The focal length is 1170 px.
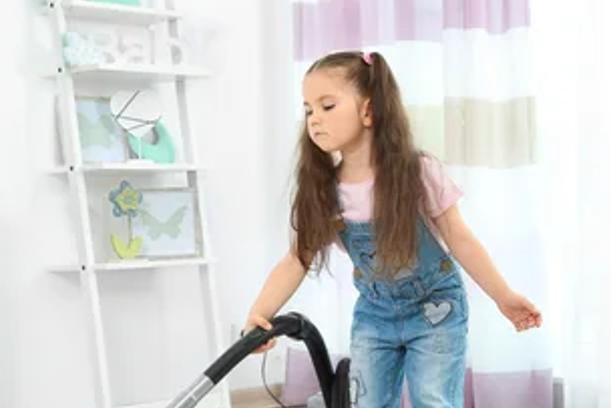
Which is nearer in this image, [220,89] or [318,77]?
[318,77]

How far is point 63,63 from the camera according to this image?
3126 millimetres

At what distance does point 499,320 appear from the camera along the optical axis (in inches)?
112

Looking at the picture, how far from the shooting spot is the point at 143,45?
11.4 feet

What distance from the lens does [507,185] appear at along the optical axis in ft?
9.47

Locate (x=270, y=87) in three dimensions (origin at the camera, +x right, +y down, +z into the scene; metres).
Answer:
(-0.11, -0.37, 3.75)

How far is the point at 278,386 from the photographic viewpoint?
12.1 ft

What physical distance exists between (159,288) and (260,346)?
1.63 m

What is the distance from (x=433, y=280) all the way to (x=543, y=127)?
0.97 m

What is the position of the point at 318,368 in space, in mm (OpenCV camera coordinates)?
(23, 297, 2097)

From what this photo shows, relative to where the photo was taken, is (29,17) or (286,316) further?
(29,17)

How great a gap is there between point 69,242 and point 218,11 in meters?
0.89

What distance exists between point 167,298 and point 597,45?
1.48 metres

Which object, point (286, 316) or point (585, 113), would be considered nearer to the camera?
point (286, 316)

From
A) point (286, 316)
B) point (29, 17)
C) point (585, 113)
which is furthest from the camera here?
point (29, 17)

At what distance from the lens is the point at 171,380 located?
3460 mm

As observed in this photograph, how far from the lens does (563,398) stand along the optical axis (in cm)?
287

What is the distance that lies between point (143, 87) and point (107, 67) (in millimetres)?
342

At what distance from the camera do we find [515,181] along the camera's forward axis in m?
2.87

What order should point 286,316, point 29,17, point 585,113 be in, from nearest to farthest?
1. point 286,316
2. point 585,113
3. point 29,17

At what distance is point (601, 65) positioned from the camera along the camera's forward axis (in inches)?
106

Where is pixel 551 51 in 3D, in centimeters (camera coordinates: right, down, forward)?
(62, -38, 291)

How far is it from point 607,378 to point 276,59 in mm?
1577
